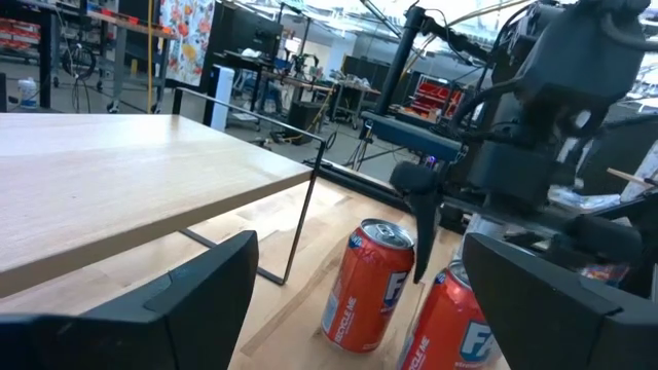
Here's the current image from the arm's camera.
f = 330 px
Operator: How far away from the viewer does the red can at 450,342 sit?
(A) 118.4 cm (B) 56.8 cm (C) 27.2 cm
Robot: (C)
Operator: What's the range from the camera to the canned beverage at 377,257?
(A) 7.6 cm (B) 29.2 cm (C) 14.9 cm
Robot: (B)
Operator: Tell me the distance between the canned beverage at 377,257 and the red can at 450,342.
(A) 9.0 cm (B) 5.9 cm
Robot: (A)
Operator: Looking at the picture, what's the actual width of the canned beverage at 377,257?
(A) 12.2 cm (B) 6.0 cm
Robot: (B)
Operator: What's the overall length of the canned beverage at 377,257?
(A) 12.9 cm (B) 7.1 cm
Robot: (A)
